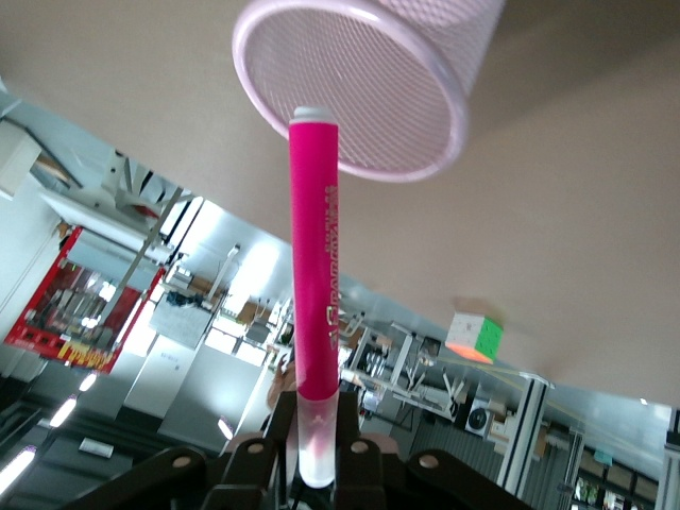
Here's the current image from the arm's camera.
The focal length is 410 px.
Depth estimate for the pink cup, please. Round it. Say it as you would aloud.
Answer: Seventeen centimetres
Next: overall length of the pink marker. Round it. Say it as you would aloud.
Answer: Twelve centimetres
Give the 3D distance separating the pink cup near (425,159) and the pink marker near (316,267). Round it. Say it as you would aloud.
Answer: Eight centimetres
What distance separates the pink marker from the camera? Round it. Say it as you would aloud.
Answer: Twelve centimetres
